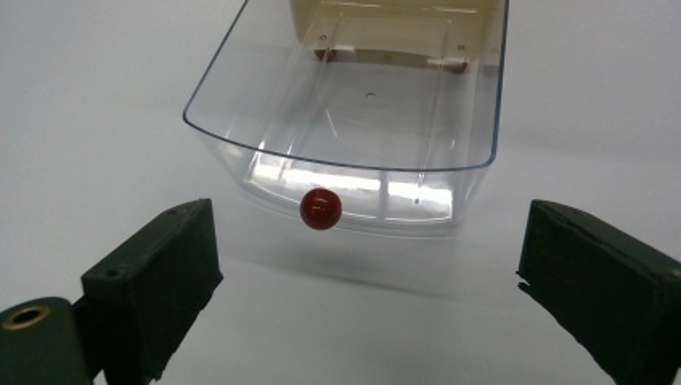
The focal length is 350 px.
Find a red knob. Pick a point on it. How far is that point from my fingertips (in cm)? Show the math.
Where the fingertips would meet: pixel (367, 212), depth ≈ 11.2 cm
Red knob: pixel (320, 204), depth ≈ 14.3 cm
Forward = object depth - fingertip depth = 14.3 - 11.2 = 3.1 cm
Right of the fingertips ≈ -1.7 cm
Down from the fingertips ≈ -0.1 cm
Total distance = √(forward² + right² + down²) = √(3.1² + (-1.7)² + (-0.1)²) = 3.5 cm
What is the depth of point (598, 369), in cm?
13.3
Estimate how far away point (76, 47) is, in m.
0.310
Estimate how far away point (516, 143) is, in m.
0.199
